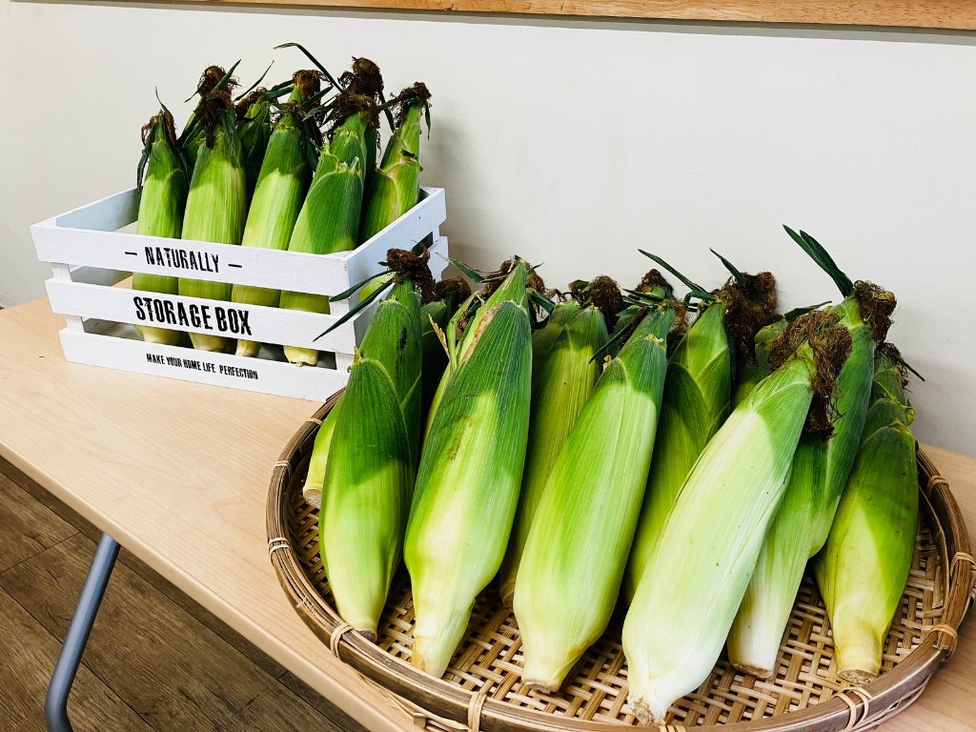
Q: Find the real distance, not the image one, between the row of corn in basket near (620,468) and the white wooden crate near (124,309). [meters]
A: 0.548 m
Q: How long is the green corn husk near (810,479)? [meters]
A: 0.284 m
Q: Figure out the length of the crate side panel near (204,315). [meters]
A: 0.284 m
Q: Which of the two, the green corn husk near (810,479) or the white wooden crate near (124,309), is further from the camera?
A: the white wooden crate
Q: Do you know how wide the pile of corn in crate near (249,233) is? [meters]
A: 0.313 m
Q: In the real world, how long is the white wooden crate near (124,309)? [meters]
A: 0.363 m
Q: Test: the row of corn in basket near (620,468) width greater than 1.1 m? Reply YES or NO.
A: NO
